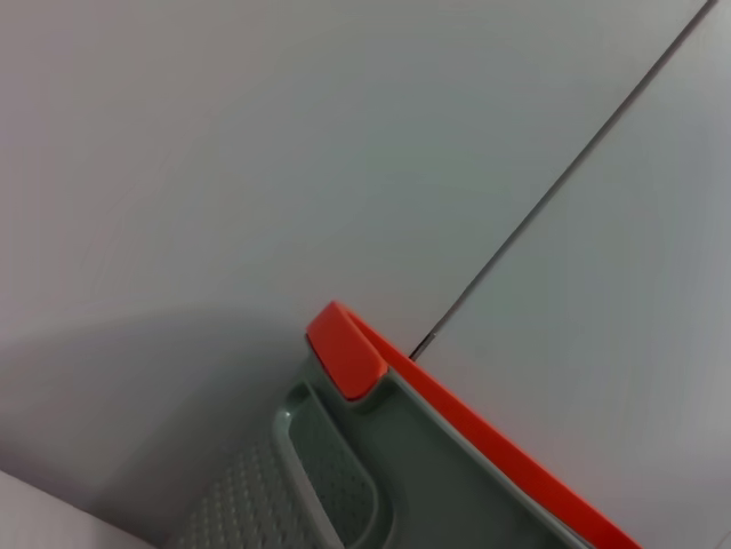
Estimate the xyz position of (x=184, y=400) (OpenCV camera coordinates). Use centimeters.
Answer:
(-10.9, 7.6, 43.7)

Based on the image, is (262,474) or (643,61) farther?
(643,61)

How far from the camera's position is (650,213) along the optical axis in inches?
20.61

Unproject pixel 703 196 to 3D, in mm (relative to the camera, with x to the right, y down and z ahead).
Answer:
(263, -63, 536)

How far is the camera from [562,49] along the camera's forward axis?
0.46 m

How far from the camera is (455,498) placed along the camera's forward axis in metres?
0.23

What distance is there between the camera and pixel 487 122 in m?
0.46

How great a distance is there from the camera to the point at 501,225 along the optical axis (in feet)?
1.58

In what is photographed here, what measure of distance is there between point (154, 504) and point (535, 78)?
0.37 m

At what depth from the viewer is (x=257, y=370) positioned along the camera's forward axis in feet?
1.47

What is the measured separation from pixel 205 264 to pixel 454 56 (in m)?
0.20

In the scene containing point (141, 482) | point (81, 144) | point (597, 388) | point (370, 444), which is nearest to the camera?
point (370, 444)

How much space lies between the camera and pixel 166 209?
1.329 ft

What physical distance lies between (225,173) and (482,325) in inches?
8.34

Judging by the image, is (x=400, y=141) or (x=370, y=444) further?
(x=400, y=141)

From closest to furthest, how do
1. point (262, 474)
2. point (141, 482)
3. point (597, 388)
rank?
point (262, 474) < point (141, 482) < point (597, 388)

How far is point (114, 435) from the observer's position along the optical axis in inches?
16.85

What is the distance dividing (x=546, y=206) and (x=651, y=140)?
94mm

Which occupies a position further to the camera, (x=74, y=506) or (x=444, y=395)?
(x=444, y=395)

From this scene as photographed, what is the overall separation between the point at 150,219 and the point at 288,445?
0.16 m

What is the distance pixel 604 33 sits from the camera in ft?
1.55

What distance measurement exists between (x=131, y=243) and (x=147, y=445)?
12.9 centimetres

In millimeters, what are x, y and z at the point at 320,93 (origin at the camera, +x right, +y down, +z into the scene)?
(-23, -112, 418)
